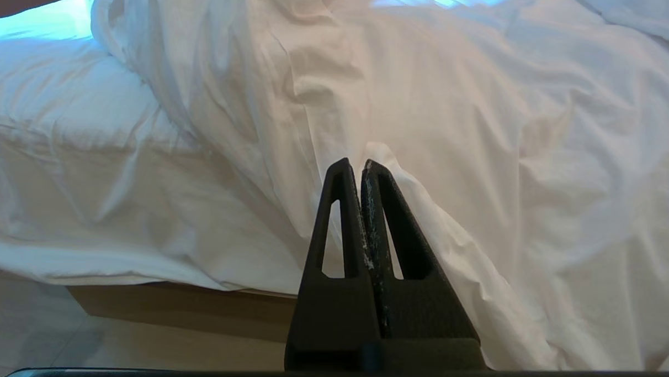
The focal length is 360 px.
how far away is the spot at pixel column 204, row 316 from the camera in this shot
=> approx. 74.6 cm
What is the depth value of the duvet at column 476, row 124?
=> approx. 34.5 cm
Work out whether the spot at pixel column 0, row 138 or the spot at pixel column 630, row 131 is the more distant one.
=> the spot at pixel column 0, row 138
Determine whether the spot at pixel column 471, row 114 is positioned farther from the camera than the spot at pixel column 234, row 80.
=> yes
Estimate the real-world distance between the spot at pixel column 0, row 138 and the duvet at column 476, row 124.
=> approx. 57.3 cm
The spot at pixel column 122, row 11 is how far from the camera?
=> approx. 47.7 cm
